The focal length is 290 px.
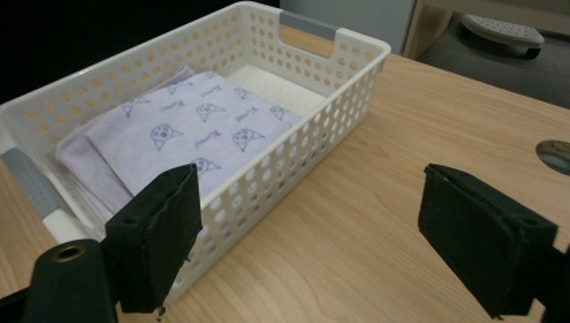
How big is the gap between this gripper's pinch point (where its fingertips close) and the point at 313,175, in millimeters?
165

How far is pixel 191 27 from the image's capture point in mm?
323

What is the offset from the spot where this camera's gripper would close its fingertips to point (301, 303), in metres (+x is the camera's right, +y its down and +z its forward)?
(0.004, 0.090, 0.089)

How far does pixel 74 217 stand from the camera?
0.17 meters

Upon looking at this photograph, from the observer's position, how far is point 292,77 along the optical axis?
0.37m

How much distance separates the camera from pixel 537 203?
244 mm

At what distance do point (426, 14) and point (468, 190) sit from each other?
1483 mm

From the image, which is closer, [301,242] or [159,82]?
[301,242]

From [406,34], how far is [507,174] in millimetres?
1205

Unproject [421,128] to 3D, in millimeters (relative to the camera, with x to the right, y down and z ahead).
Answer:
(148, -36, 313)

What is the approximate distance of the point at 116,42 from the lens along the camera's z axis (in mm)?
958

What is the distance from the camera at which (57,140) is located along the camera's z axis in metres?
0.27

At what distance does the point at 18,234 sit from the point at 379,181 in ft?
1.05

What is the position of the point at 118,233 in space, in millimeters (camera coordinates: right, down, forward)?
(-35, 15, 61)

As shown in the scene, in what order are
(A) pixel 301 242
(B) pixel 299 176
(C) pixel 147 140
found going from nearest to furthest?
1. (A) pixel 301 242
2. (B) pixel 299 176
3. (C) pixel 147 140

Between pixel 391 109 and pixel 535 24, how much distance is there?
1099 mm

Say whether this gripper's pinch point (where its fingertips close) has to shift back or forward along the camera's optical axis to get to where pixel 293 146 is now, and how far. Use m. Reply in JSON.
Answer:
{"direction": "forward", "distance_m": 0.103}

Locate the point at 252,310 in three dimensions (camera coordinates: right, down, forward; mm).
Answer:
(-22, 102, 201)

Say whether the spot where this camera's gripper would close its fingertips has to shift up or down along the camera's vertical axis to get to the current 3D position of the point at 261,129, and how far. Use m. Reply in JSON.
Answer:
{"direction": "up", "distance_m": 0.040}

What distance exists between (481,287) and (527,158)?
28.0 cm

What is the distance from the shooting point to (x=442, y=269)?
212 millimetres

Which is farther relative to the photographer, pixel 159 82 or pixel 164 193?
pixel 159 82

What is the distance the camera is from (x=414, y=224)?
237mm

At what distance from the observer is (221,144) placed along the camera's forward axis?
273mm

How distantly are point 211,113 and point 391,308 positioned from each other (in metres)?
0.23

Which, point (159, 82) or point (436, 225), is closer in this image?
point (436, 225)

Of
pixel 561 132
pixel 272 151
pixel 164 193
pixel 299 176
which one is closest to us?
pixel 164 193
